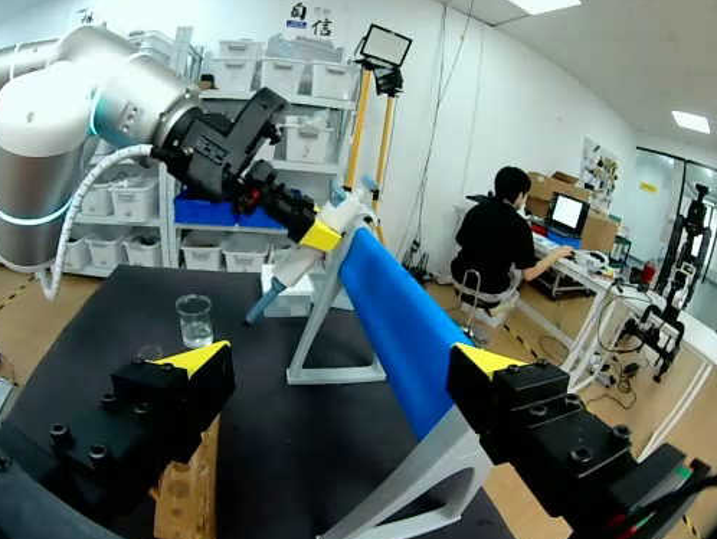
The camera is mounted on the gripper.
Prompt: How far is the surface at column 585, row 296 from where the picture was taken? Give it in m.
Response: 2.86 m

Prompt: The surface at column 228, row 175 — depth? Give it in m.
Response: 0.23 m

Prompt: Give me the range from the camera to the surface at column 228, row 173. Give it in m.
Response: 0.23 m

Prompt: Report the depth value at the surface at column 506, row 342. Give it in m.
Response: 1.98 m

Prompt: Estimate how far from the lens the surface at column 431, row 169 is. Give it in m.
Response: 2.56 m

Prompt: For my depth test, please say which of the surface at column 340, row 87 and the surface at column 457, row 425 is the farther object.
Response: the surface at column 340, row 87

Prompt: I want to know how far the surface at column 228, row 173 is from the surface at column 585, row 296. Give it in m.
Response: 3.87 m

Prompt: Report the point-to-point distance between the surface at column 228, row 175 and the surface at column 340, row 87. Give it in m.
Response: 1.72 m

